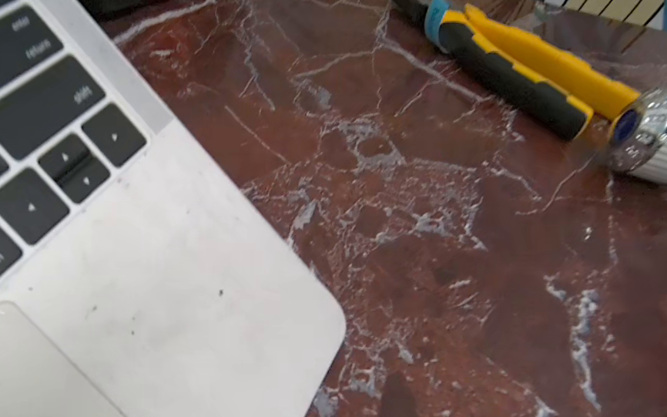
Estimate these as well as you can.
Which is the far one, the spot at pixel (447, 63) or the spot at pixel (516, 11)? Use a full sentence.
Of the spot at pixel (447, 63) and the spot at pixel (516, 11), the one farther from the camera is the spot at pixel (516, 11).

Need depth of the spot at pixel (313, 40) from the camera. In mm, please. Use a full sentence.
From where the picture was taken, the spot at pixel (313, 40) is about 385 millimetres away.

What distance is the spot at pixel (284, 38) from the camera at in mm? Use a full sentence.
The camera's distance to the spot at pixel (284, 38) comes out to 382 millimetres.

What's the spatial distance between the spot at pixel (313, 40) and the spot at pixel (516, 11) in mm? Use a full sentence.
The straight-line distance between the spot at pixel (313, 40) and the spot at pixel (516, 11) is 163 millimetres.

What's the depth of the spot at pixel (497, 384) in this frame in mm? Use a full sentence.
The camera sees the spot at pixel (497, 384) at a depth of 207 millimetres.

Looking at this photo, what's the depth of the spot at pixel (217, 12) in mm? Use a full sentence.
The distance between the lens and the spot at pixel (217, 12) is 396 millimetres.

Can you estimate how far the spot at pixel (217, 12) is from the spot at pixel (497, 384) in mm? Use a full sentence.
The distance separating the spot at pixel (497, 384) and the spot at pixel (217, 12) is roughly 308 millimetres.

